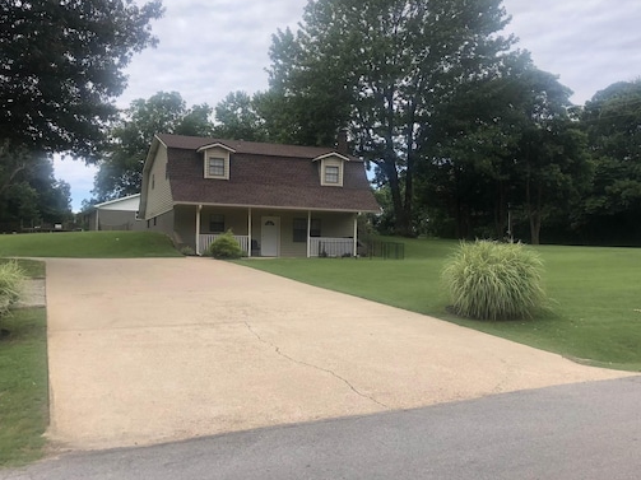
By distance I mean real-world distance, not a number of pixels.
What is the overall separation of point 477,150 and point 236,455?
3493cm

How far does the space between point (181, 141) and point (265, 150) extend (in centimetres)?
430

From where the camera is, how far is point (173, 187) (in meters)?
27.1

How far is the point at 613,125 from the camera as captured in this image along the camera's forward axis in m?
54.0

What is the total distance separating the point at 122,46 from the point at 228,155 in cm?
1043

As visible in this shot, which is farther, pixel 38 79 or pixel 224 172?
pixel 224 172

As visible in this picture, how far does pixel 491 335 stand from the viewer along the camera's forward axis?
9652 millimetres

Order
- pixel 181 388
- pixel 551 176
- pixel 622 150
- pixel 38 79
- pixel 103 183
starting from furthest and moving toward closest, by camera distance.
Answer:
pixel 103 183 → pixel 622 150 → pixel 551 176 → pixel 38 79 → pixel 181 388

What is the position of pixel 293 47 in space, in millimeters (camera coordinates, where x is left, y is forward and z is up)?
(1784, 40053, 12701)

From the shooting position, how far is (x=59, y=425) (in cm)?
503

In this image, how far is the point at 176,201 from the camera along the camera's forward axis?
2632 centimetres

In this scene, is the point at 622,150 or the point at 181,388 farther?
the point at 622,150

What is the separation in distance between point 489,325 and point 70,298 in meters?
7.89

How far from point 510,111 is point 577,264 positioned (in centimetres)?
1988

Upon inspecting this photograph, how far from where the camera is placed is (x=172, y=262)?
20922mm

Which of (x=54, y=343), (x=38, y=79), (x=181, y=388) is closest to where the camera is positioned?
(x=181, y=388)

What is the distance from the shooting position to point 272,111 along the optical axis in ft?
136

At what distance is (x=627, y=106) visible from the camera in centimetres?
5235

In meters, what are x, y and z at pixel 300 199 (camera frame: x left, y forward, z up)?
(1.00, 29.29, 1.97)

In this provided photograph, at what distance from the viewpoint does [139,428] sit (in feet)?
16.5

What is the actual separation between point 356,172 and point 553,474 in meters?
28.4

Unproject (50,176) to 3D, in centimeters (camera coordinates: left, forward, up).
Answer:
(3462, 7628, 816)
